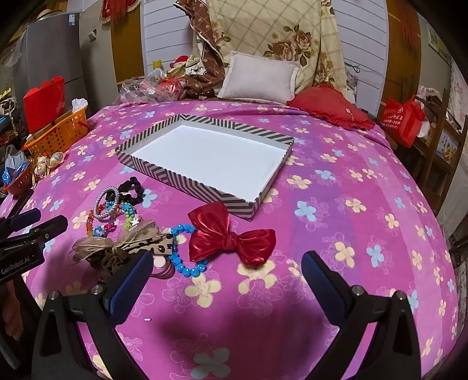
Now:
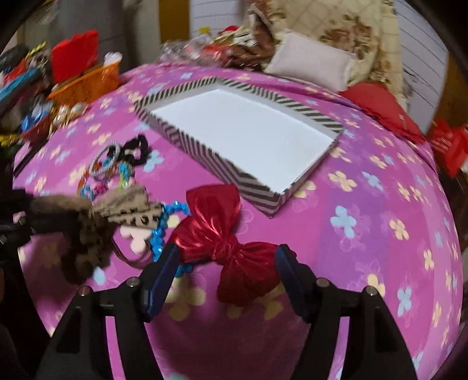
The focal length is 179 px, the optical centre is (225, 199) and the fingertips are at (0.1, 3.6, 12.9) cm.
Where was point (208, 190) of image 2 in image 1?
[204, 208]
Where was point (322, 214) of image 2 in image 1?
[287, 210]
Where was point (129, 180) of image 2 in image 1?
[134, 216]
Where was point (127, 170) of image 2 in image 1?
[132, 209]
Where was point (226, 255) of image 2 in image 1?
[233, 243]
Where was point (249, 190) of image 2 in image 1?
[231, 204]
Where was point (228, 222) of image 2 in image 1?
[225, 225]
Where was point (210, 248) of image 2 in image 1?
[218, 244]
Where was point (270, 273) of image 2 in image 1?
[263, 253]
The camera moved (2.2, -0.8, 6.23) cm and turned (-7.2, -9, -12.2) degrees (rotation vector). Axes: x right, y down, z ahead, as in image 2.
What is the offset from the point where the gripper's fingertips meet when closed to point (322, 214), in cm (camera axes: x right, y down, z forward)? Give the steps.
Match in image 1: (287, 210)
Lens distortion: significant, but it mostly cancels in the depth
Without the rotation = (287, 210) rotated by (7.2, 9, 12.2) degrees = (318, 204)
Disparity in y = 204 - 214 = -10 px
Pixels from centre = 204 - 199 = 5 px
Depth = (focal length * move down - pixels from centre * move ahead) / disparity = (179 * (-0.8) - 5 * 6.23) / (-10) = (-143.2 - 31.15) / (-10) = -174.35 / (-10) = 17.4 cm
Right of the camera ≈ 10.5 cm
Down from the camera ≈ 1.6 cm
From the fingertips = (right, down, depth) - fingertips = (10.5, 1.6, 17.4) - (0.1, 3.6, 12.9) = (10.4, -2.0, 4.5) cm
Between the fingers? no
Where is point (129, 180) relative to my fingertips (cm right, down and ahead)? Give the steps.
Match in image 1: (134, 216)
Lens distortion: significant, but it mostly cancels in the depth
Without the rotation = (134, 216) rotated by (7.2, 9, 12.2) degrees = (168, 178)
Disparity in x = 168 - 129 = 39 px
Pixels from centre = 168 - 225 = -57 px
Depth = (focal length * move right - pixels from centre * move ahead) / disparity = (179 * 2.2 - (-57) * 6.23) / 39 = (393.8 - (-355.11)) / 39 = 748.91 / 39 = 19.2 cm
Right of the camera ≈ -11.6 cm
Down from the camera ≈ -2.4 cm
From the fingertips = (right, down, depth) - fingertips = (-11.6, -2.4, 19.2) - (0.1, 3.6, 12.9) = (-11.7, -6.0, 6.3) cm
Between the fingers? no
